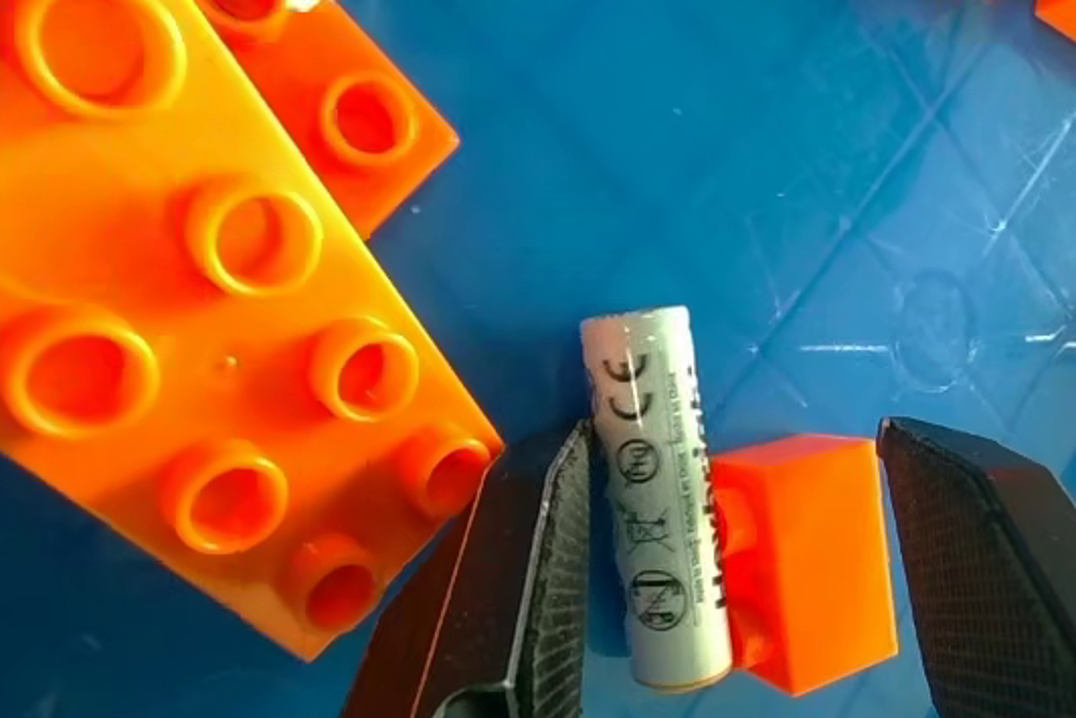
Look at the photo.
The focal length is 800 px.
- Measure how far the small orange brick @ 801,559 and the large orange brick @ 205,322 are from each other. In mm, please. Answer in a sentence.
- The direct distance between the small orange brick @ 801,559 and the large orange brick @ 205,322 works out to 72 millimetres.
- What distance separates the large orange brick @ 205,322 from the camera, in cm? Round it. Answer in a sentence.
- The distance from the camera to the large orange brick @ 205,322 is 7 centimetres.
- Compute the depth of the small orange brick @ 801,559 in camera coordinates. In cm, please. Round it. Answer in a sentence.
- The z-distance from the camera to the small orange brick @ 801,559 is 10 centimetres.
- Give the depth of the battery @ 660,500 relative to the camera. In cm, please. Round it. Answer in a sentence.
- The distance between the lens and the battery @ 660,500 is 10 centimetres.
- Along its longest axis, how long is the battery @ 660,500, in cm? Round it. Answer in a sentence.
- In the real world, the longest dimension of the battery @ 660,500 is about 5 centimetres.
